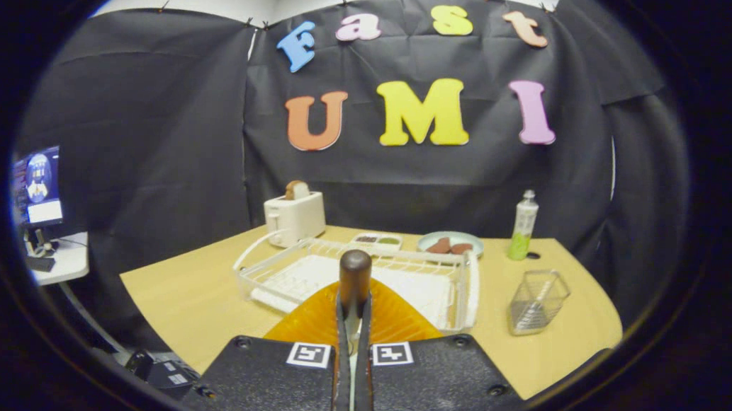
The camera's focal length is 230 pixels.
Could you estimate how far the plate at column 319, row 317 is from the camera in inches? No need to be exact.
The plate at column 319, row 317 lies at roughly 4 inches from the camera.
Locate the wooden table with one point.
column 191, row 298
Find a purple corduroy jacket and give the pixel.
I can't find the purple corduroy jacket in this picture.
